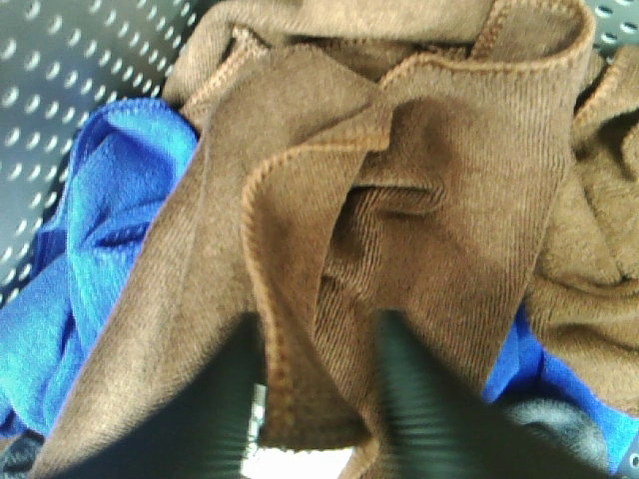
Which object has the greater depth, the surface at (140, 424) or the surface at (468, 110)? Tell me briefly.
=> The surface at (468, 110), by depth.
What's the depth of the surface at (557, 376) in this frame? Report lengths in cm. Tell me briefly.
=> Close to 19.5cm.
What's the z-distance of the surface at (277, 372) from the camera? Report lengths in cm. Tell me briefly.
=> Estimated at 9.5cm.
